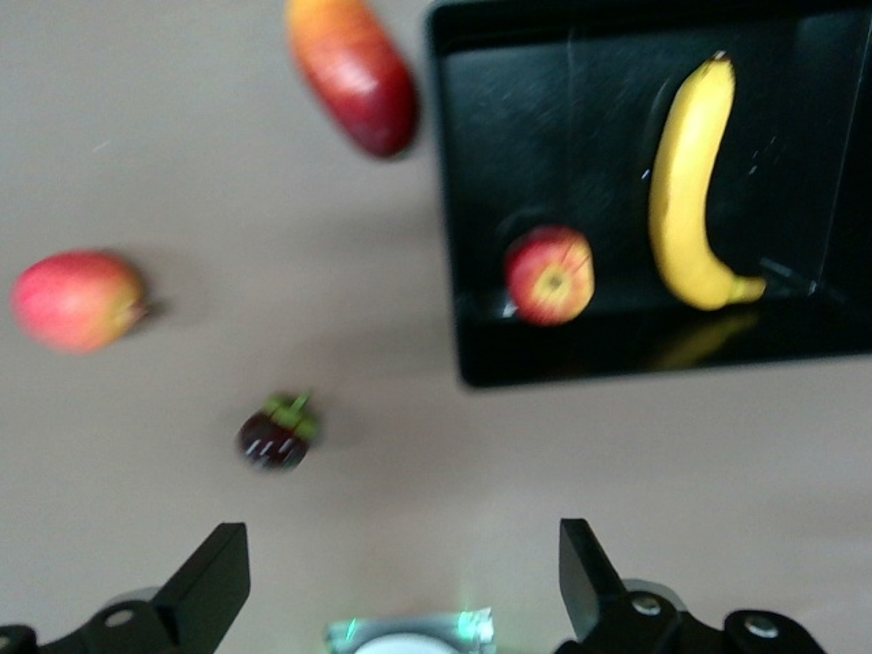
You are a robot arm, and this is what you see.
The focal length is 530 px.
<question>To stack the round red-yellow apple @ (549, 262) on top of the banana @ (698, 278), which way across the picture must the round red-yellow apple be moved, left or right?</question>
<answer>Right</answer>
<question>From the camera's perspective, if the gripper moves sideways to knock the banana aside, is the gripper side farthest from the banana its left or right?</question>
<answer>Left</answer>
